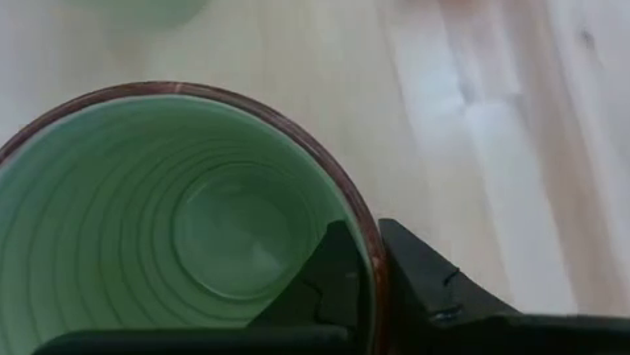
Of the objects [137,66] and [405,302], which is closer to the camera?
[405,302]

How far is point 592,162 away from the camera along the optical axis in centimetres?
32.2

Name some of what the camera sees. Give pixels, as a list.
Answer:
- green mug (162, 247)

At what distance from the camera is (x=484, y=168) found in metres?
0.33

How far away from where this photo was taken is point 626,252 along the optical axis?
0.32 meters

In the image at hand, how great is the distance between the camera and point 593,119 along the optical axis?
0.32 metres

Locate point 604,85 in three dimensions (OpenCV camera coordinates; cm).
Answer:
(22.0, -7.0, 32.1)

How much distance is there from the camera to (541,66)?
1.066ft

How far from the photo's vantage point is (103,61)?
35.6cm

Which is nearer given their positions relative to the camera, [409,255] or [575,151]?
[409,255]

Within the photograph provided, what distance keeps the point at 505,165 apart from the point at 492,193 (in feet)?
0.08

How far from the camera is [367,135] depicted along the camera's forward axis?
0.34 m

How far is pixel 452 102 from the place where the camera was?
0.33 meters

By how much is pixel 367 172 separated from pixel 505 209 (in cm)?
10.9

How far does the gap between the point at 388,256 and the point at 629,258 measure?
0.33 meters

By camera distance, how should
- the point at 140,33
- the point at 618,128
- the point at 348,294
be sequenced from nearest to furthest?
1. the point at 348,294
2. the point at 618,128
3. the point at 140,33

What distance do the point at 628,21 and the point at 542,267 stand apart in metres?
0.20

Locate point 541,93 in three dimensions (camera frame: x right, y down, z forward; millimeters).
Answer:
(174, -65, 325)
